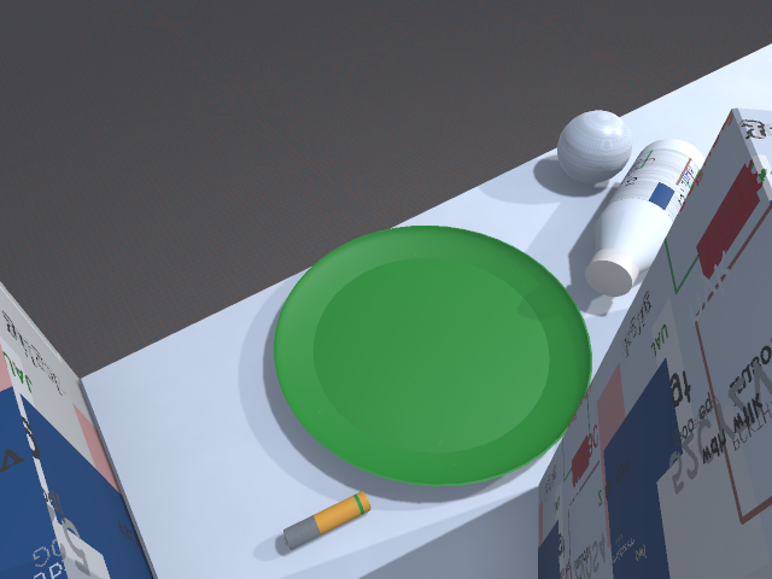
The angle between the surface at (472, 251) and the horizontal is 22°.
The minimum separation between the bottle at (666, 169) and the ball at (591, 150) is 0.5 cm.
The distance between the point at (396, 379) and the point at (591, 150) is 23.6 cm.
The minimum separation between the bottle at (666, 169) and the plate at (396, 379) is 1.5 cm.
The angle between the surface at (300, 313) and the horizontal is 23°.
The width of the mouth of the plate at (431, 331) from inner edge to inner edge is 19.3 cm.
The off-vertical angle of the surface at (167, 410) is 90°.
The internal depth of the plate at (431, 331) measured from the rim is 1.1 cm.
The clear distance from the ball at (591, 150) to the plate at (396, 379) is 9.7 cm.
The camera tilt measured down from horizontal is 49°.
